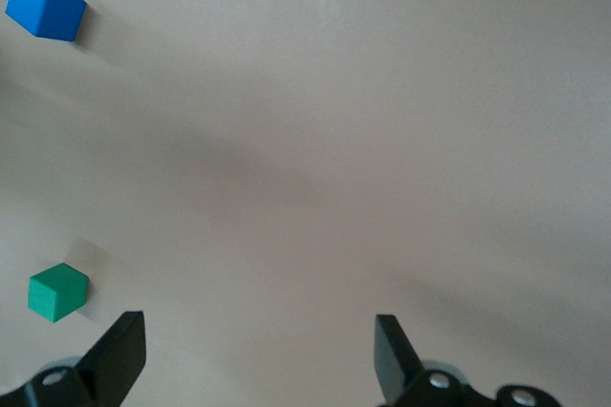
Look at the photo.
fingertip distance (the blue block at (40,4))	16.6 in
fingertip distance (the green cube at (57,290))	17.6 in
